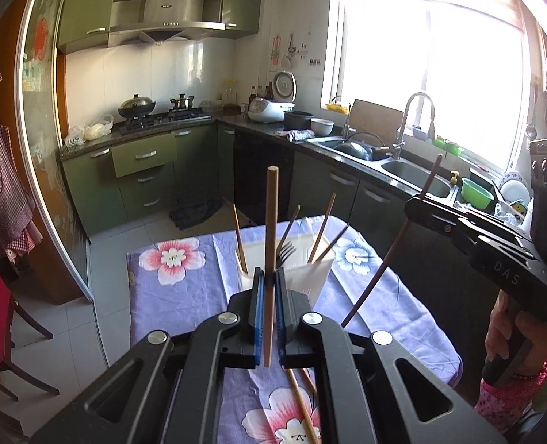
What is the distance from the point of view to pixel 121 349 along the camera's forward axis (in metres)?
0.832

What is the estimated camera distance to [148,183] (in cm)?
151.5

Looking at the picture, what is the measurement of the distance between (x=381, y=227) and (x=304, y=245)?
2.168 ft

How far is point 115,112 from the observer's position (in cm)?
144.4

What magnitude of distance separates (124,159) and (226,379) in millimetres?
1470

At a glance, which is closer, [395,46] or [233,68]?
[395,46]

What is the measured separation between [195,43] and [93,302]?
2343 mm

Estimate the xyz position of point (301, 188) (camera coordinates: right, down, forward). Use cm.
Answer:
(14.8, -18.1, 118.9)

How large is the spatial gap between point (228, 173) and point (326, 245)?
1.562m

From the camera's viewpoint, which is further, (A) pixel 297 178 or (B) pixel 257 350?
(A) pixel 297 178

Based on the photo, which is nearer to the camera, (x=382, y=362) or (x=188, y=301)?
(x=382, y=362)

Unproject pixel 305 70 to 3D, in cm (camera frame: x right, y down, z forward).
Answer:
(26.0, -119.6, 147.0)

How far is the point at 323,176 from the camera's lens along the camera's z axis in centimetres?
104.3

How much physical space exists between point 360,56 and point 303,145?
94.9cm

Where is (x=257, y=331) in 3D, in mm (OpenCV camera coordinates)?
(-6, 41, 77)

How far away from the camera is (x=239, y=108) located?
6.879 ft

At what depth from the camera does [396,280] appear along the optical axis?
480 mm

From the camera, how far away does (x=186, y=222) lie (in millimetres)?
1775

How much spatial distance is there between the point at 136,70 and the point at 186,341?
2.228m

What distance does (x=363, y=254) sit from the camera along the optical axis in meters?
0.558

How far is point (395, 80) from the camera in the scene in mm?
1097

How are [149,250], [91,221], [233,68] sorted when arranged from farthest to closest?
[233,68] → [91,221] → [149,250]

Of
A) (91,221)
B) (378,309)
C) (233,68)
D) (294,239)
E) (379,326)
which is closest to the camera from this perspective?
(294,239)
